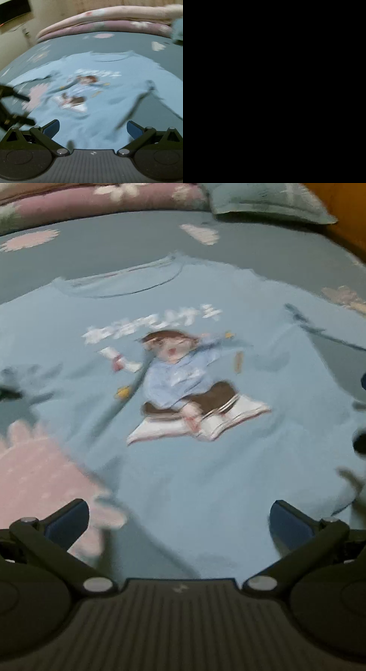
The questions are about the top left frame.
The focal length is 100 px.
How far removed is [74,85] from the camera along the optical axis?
310 millimetres

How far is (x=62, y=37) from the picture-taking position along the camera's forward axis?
963 mm

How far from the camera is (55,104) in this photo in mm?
271

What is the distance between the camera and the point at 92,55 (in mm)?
439

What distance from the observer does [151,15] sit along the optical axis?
49.7 centimetres

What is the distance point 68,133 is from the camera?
0.656 feet

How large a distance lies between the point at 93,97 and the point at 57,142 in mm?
132

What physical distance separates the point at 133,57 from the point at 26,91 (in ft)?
1.444

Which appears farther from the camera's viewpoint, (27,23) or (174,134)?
(27,23)

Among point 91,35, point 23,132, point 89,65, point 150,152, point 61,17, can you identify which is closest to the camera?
point 150,152

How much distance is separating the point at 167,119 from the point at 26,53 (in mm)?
1254

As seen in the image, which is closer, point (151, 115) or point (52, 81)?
point (151, 115)

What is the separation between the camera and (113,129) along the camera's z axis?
18.3cm

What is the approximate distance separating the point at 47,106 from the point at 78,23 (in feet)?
2.958

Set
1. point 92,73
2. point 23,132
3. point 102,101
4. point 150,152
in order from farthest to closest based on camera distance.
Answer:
point 92,73, point 102,101, point 23,132, point 150,152

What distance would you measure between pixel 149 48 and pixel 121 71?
24.1 cm

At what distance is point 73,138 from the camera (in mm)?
189

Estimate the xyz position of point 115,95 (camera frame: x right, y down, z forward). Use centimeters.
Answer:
(5.7, 0.8, 24.4)

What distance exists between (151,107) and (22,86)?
0.497m

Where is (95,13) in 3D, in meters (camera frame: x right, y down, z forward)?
(0.030, -0.661, 0.698)

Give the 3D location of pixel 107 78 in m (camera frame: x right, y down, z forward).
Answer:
(0.046, -0.038, 0.298)

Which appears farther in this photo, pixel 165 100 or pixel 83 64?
pixel 83 64

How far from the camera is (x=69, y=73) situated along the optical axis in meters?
0.371
